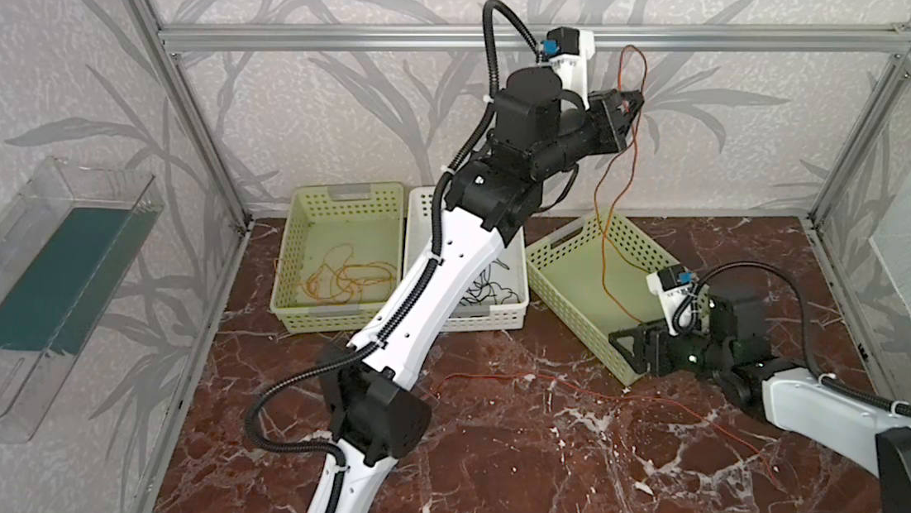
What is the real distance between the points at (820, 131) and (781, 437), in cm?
57.8
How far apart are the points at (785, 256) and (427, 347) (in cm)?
85.3
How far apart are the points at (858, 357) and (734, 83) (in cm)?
51.6
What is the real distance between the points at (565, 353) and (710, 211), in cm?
49.2
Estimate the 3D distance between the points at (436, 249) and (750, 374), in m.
0.381
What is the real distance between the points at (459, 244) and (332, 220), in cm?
69.5
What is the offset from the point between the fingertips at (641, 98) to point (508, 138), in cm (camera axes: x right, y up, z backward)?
-16.5, -7.9, 13.6
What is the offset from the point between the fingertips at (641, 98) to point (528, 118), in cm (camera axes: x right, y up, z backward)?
-14.6, -6.6, 16.3
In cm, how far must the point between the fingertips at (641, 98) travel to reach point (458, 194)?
28.6
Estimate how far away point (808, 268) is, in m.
1.160
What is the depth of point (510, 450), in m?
0.928
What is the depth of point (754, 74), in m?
1.049
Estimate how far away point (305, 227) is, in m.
1.201
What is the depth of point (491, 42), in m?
0.590
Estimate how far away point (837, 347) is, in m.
1.046
